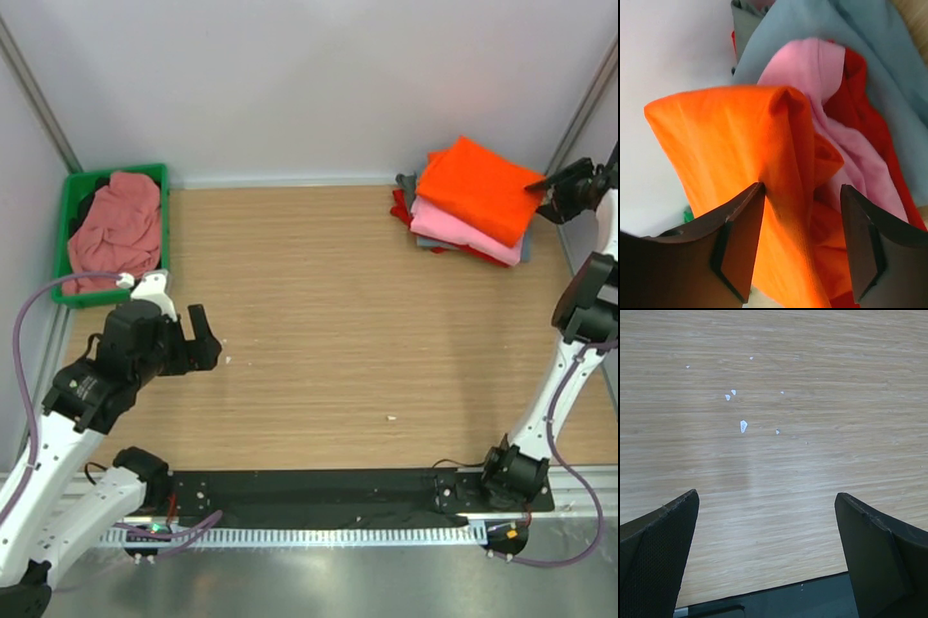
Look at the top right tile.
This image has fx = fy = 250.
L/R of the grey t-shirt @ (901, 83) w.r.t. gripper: Right
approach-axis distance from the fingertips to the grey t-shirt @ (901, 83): 80 millimeters
